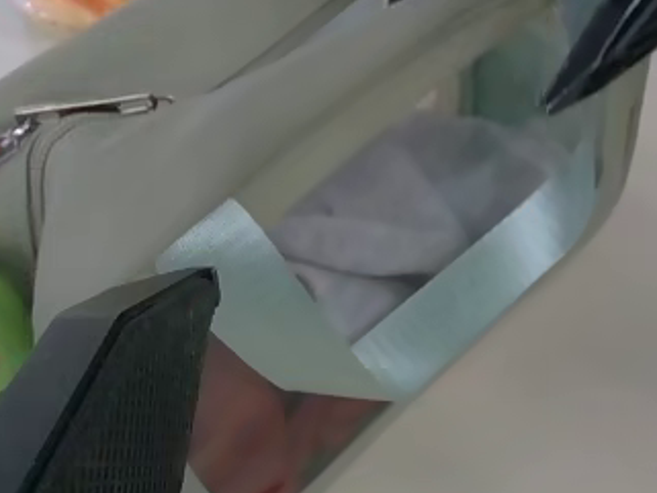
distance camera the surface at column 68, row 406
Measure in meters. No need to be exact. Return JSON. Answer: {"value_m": 0.07}
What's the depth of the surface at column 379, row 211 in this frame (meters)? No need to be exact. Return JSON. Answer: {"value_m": 0.28}
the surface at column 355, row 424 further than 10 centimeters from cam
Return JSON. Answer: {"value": true}
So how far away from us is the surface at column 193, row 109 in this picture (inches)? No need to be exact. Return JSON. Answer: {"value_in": 8}
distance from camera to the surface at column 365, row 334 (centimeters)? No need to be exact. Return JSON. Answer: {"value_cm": 25}
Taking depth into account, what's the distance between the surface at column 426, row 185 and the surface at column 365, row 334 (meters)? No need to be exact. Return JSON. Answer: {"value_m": 0.07}
